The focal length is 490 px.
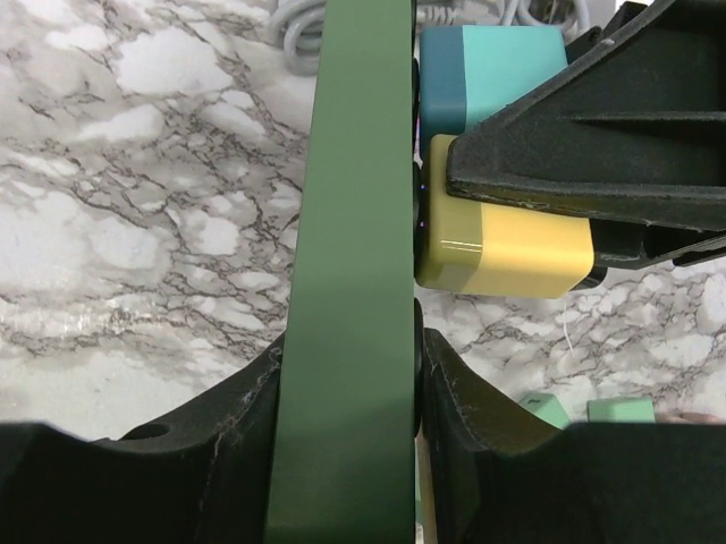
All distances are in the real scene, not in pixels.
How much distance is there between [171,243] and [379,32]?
0.166 meters

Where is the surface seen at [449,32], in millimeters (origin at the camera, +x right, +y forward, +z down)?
(27, 153, -75)

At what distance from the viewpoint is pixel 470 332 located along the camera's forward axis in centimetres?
31.7

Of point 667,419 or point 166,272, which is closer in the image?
point 166,272

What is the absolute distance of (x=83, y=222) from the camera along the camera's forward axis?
0.814ft

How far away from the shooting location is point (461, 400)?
0.289 ft

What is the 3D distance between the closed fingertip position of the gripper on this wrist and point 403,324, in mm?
42

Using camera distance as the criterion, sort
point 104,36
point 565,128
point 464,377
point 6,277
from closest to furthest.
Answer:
point 464,377
point 565,128
point 6,277
point 104,36

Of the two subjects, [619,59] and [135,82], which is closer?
[619,59]

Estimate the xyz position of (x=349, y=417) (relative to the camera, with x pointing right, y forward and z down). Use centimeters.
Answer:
(-0.2, 10.0, 3.0)

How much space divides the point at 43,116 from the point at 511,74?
8.93 inches

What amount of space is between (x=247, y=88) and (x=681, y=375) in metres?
0.386

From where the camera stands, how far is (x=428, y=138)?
0.151m

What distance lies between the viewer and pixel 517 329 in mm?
331

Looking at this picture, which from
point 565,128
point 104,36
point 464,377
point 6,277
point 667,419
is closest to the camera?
point 464,377

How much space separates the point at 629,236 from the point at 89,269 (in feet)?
0.788

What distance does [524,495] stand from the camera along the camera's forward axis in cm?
4.9

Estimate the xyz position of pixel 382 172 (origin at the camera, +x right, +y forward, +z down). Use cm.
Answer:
(0.5, 12.5, -2.5)

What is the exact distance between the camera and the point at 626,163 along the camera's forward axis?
12.5 cm

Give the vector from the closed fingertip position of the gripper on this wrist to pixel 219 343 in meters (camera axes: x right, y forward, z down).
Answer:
(-0.075, 0.113, 0.017)

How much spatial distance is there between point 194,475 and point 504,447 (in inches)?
1.52

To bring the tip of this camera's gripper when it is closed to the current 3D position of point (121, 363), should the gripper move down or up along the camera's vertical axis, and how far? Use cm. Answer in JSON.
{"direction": "down", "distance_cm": 2.4}

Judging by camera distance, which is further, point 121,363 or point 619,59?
point 121,363

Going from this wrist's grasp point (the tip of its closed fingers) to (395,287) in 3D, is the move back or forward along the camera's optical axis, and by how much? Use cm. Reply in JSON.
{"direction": "back", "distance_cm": 3.6}

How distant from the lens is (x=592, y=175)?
0.125 meters

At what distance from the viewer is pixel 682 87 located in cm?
12.9

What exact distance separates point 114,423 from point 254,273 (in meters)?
0.100
